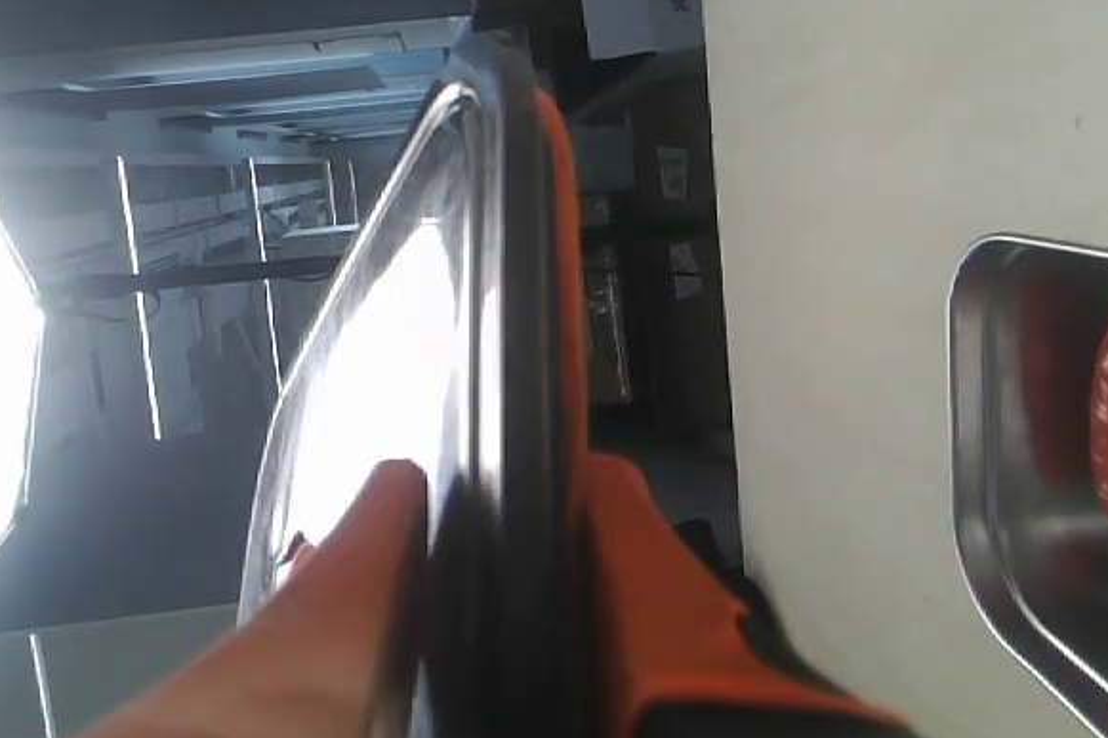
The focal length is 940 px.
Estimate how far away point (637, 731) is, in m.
0.064
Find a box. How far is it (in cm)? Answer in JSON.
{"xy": [1009, 431], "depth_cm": 34.9}
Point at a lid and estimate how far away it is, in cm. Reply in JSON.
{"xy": [494, 241], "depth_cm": 10.5}
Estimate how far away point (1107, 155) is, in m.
0.346
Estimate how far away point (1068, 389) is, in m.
0.343
